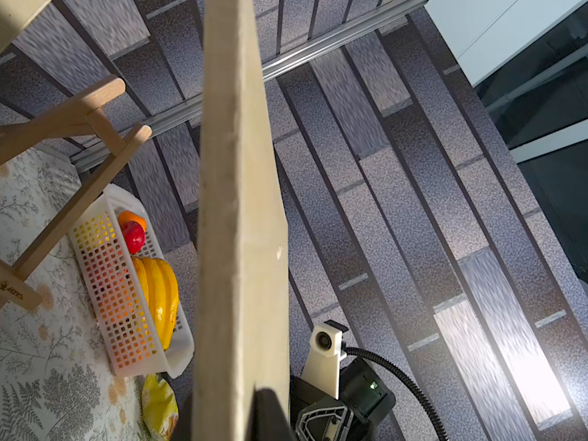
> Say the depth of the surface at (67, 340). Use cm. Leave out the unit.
53.6
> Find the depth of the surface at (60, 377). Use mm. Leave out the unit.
491
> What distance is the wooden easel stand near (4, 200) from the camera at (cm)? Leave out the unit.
49.5
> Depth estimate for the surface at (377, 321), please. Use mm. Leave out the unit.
919
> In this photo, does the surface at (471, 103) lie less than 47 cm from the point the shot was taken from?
No
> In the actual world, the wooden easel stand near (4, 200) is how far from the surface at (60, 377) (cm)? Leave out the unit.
25.3
